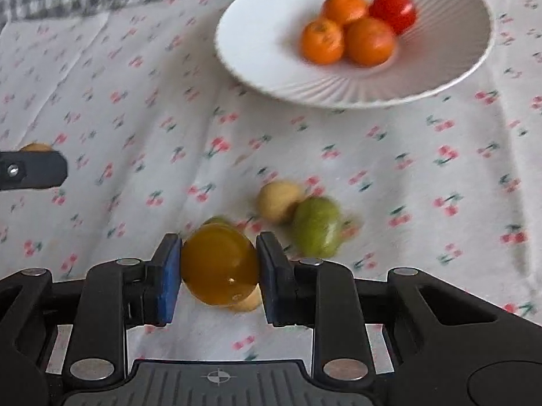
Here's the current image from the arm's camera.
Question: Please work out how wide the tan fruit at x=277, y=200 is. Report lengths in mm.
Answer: 22

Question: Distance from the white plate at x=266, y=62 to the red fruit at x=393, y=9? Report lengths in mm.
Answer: 110

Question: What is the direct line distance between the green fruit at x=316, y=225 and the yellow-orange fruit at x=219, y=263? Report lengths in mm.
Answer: 107

